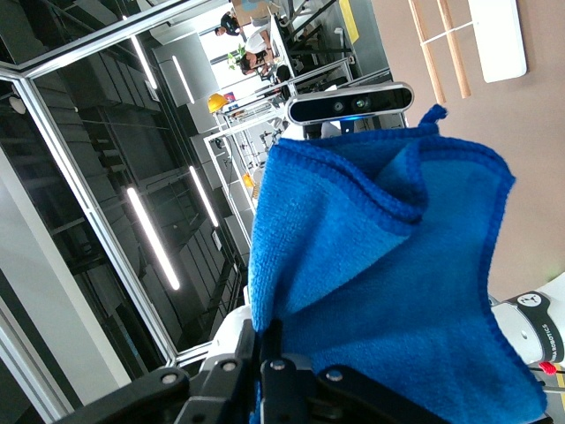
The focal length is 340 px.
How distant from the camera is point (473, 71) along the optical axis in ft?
2.469

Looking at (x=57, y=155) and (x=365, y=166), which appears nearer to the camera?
(x=365, y=166)

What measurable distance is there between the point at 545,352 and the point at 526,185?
337 mm

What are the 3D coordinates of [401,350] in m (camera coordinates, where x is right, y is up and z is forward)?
(0.050, -0.059, 0.146)

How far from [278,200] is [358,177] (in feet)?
0.104

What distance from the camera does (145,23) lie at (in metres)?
1.174

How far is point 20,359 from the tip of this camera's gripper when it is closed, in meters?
0.800

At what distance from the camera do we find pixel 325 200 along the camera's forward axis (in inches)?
5.22

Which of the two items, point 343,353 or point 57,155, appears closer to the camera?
point 343,353

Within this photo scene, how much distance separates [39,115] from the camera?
1128 mm

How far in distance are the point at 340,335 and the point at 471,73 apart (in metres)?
0.816

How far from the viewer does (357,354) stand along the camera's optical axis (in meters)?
0.146

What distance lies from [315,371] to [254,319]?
0.035 m

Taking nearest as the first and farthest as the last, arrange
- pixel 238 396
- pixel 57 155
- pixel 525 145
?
pixel 238 396 → pixel 525 145 → pixel 57 155

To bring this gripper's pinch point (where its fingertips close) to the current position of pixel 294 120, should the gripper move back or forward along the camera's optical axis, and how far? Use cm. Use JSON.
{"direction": "forward", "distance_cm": 12.8}

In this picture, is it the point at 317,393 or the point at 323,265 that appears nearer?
the point at 317,393

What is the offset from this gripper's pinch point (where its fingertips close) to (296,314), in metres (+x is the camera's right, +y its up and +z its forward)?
(0.016, 0.016, -0.017)

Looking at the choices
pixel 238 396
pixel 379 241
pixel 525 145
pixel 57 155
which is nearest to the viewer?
pixel 238 396

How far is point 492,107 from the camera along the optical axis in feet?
2.408

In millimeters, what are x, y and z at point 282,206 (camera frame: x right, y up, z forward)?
(-1, 3, 133)

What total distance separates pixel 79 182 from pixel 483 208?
1.302m

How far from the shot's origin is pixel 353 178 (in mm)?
130

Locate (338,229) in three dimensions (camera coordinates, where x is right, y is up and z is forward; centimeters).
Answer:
(2.1, -0.6, 13.4)

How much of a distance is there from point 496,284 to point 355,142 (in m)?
1.072

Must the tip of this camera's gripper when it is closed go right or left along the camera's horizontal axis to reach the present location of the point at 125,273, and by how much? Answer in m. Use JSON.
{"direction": "left", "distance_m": 0.575}

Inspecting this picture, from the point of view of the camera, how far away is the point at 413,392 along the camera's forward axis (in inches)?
5.58

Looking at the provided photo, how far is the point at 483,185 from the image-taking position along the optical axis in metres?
0.143
